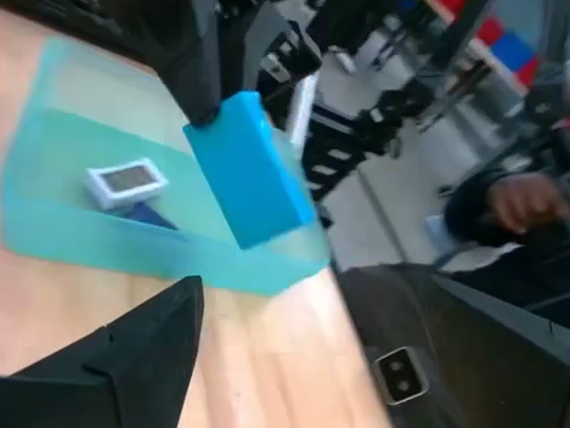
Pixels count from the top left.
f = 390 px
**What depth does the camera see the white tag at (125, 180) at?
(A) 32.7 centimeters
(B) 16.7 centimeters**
A

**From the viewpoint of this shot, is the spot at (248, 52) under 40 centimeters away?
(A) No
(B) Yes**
B

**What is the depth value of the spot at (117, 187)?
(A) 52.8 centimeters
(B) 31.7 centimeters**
B

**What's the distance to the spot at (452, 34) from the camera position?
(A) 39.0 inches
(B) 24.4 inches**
B

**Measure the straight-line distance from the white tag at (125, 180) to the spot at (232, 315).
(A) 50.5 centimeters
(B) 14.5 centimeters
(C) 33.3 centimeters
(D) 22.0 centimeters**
B

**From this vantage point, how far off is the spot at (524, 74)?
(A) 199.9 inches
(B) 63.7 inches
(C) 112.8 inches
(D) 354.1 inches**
C

